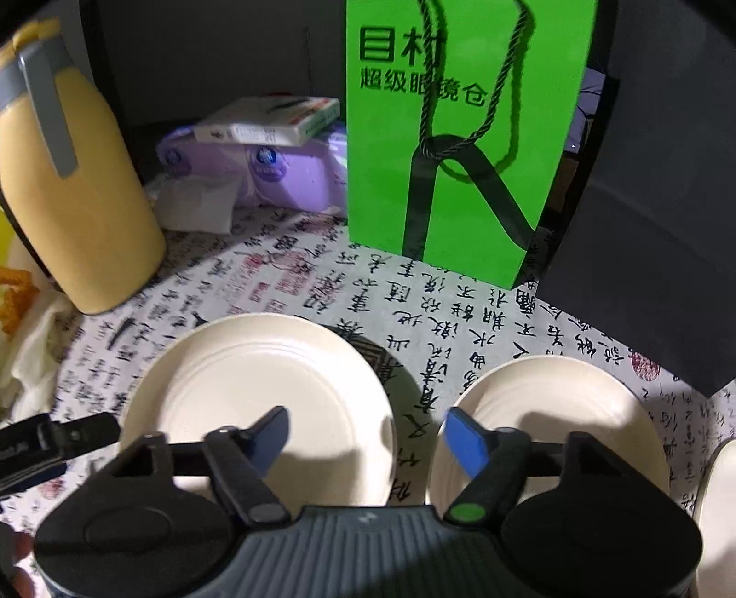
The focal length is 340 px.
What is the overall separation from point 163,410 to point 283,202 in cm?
25.9

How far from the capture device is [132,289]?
30.0cm

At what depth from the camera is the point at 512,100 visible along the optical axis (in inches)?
7.16

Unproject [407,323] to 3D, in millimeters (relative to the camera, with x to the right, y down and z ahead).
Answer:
(32, -8, 288)

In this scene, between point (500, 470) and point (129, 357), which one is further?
point (129, 357)

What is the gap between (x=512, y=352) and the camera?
0.889 feet

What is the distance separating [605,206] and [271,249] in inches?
12.48

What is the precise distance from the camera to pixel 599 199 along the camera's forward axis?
0.207 m

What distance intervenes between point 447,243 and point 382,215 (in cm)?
6.6

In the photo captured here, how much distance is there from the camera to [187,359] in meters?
0.252

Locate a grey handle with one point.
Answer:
(52, 115)

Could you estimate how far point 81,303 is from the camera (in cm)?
27.6

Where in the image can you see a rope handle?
(491, 115)

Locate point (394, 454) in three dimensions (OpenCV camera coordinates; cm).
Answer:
(1.5, 7.3, 19.8)

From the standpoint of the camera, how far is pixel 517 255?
0.917 feet

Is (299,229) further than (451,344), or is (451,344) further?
(299,229)

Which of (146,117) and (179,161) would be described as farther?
(146,117)

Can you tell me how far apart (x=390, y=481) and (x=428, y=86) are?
262 mm

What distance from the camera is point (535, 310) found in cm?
29.9
